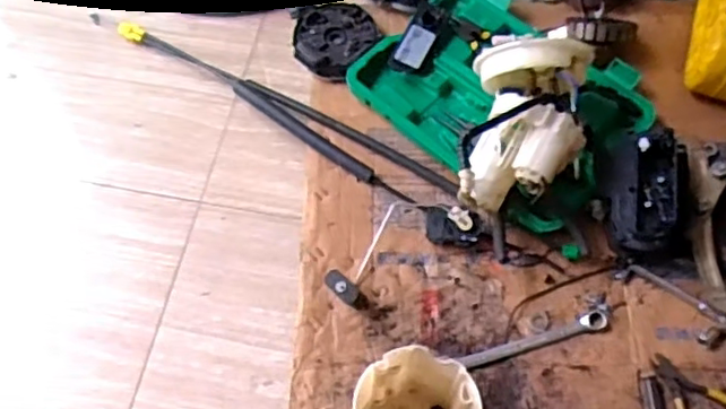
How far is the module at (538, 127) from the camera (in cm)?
71.0
